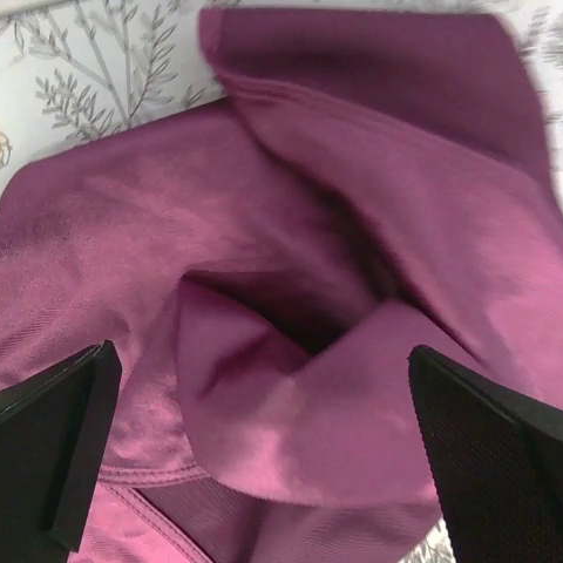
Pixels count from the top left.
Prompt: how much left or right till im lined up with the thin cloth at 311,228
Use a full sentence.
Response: The lateral move that lines the hand up with the thin cloth at 311,228 is 0.8 inches right.

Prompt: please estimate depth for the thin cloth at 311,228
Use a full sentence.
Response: In camera coordinates, the thin cloth at 311,228 has a depth of 7.9 inches.

